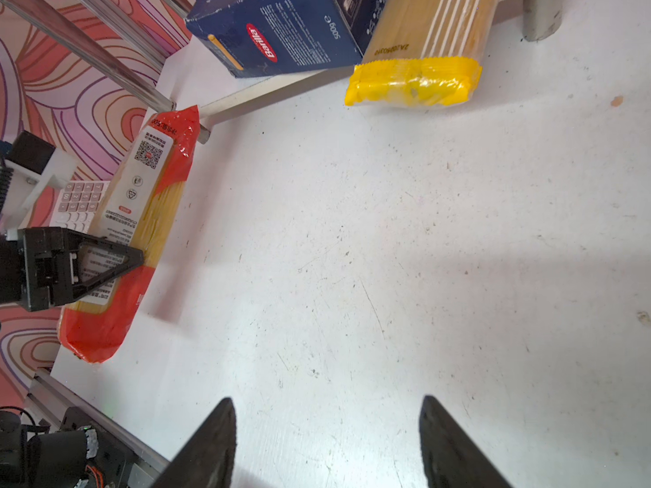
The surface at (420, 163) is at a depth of 271 mm.
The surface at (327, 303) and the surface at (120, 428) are 336 mm apart.
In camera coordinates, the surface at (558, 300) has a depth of 189 mm.
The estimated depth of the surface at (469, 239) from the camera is 228 mm.
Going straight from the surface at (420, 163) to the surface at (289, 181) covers 155 mm.
